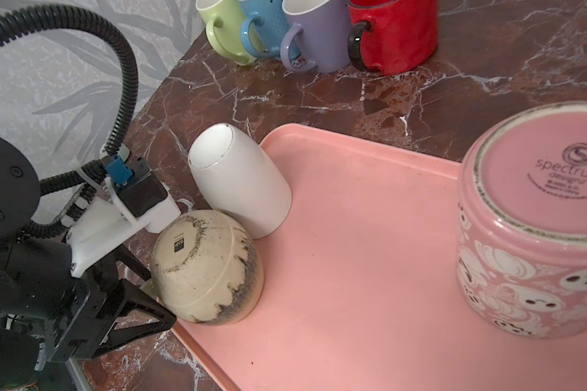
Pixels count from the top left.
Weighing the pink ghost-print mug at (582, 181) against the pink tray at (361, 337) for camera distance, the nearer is the pink ghost-print mug.
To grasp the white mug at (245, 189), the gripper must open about 0.073 m.
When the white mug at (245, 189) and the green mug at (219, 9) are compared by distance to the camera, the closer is the white mug.
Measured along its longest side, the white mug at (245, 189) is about 0.118 m.
